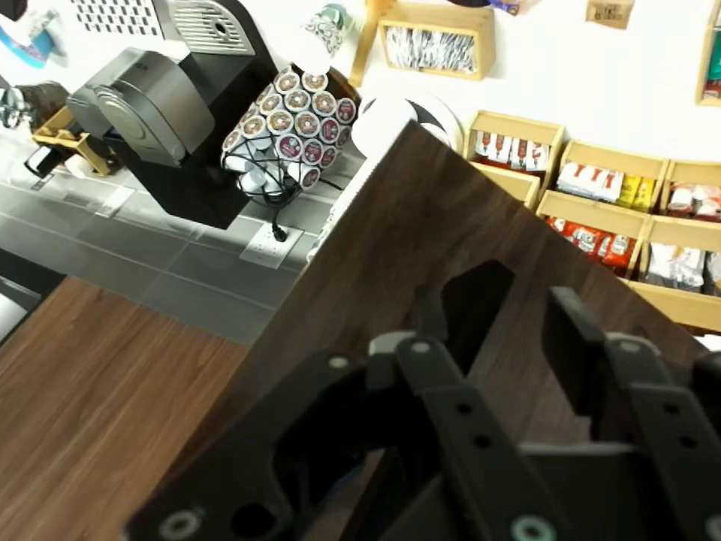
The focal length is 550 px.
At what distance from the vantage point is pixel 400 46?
89.6 cm

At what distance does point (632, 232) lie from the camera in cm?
83.4

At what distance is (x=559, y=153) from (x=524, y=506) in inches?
38.26

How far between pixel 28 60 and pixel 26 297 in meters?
0.971

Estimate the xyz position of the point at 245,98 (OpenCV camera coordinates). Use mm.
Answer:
(-234, -351, 1144)

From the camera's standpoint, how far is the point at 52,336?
820mm

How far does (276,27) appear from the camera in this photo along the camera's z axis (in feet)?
3.513

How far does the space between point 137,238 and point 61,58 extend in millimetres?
521

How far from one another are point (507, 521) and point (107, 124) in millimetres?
1334

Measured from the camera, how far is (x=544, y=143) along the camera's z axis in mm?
940

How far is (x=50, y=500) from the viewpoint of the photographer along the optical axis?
65.7 centimetres

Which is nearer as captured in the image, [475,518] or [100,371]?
[475,518]

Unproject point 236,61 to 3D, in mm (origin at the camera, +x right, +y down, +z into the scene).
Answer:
(-250, -423, 1136)

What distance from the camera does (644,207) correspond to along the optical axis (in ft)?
2.801

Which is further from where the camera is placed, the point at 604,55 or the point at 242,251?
the point at 242,251

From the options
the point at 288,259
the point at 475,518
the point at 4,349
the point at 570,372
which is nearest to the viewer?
the point at 475,518

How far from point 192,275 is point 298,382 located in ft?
4.448

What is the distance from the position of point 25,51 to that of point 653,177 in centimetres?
162.2

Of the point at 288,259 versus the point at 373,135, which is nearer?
the point at 373,135

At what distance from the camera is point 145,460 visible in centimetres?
65.6

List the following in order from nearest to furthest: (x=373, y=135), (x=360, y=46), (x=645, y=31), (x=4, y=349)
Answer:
1. (x=645, y=31)
2. (x=4, y=349)
3. (x=360, y=46)
4. (x=373, y=135)

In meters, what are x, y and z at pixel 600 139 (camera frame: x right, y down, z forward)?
(0.403, -0.220, 0.904)

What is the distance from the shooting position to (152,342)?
76.4cm
